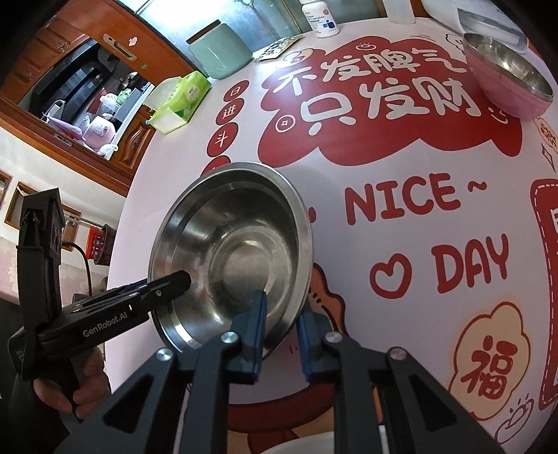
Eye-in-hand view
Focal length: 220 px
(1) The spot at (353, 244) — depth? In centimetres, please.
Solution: Around 14.6 cm
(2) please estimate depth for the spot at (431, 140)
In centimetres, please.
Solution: Around 13.6 cm
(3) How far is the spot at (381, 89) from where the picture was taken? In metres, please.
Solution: Around 0.174 m
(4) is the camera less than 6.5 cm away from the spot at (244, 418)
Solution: No
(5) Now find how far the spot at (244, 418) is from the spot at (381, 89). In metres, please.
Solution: Around 0.355 m
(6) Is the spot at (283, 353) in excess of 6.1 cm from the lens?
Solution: Yes
